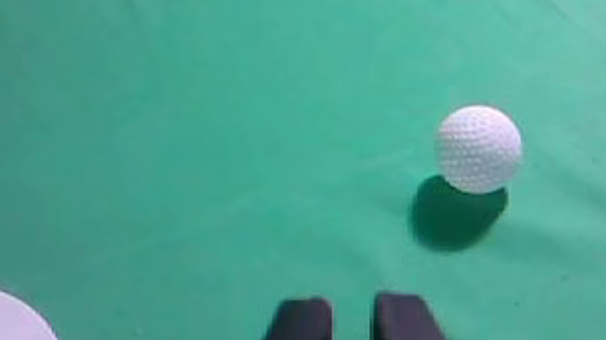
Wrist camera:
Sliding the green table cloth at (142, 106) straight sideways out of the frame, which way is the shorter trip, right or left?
Left.

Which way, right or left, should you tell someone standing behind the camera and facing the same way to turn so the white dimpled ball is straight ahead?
Right.

